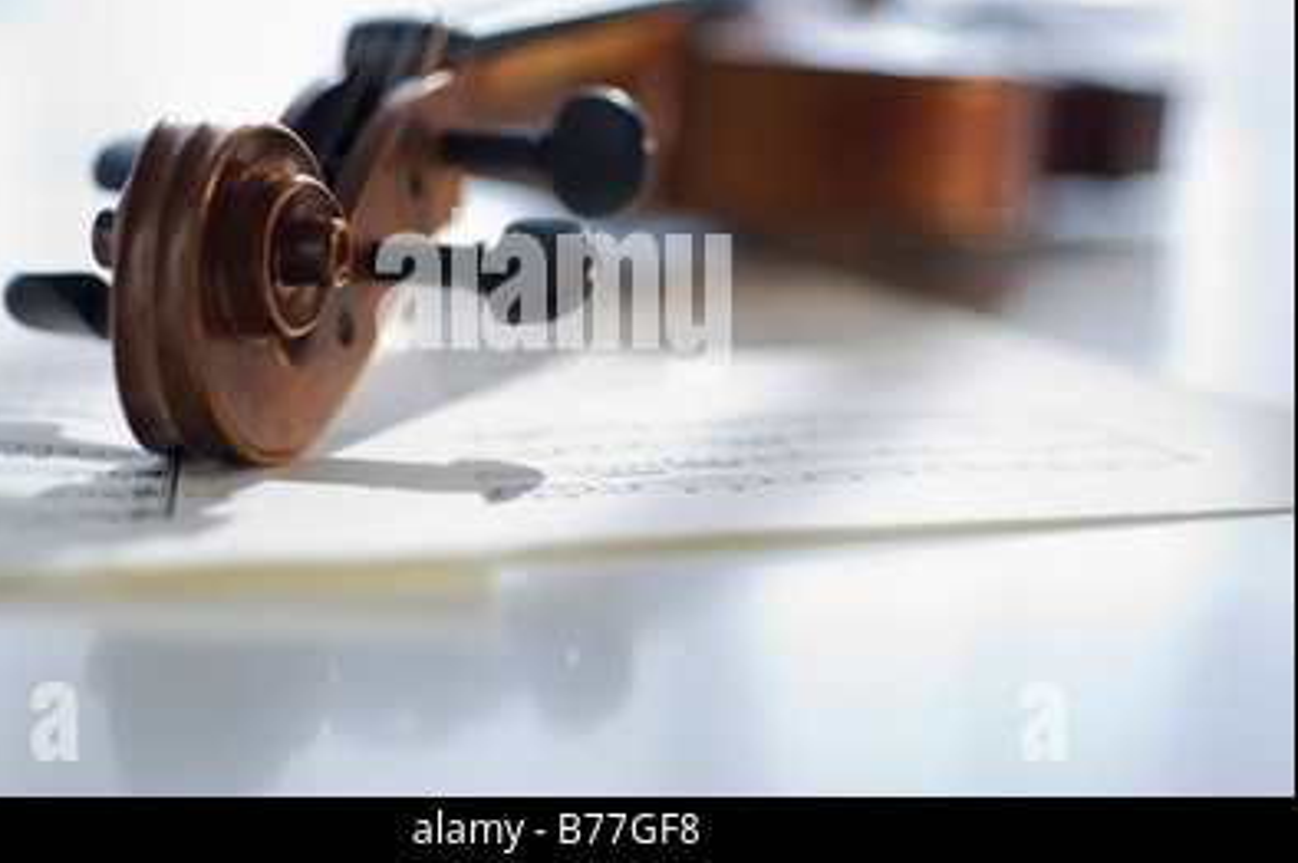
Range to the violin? Approximately 19.8 in.
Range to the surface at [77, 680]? Approximately 15.1 in.
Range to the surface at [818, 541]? Approximately 17.4 in.
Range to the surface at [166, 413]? Approximately 17.1 in.
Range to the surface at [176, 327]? Approximately 16.7 in.
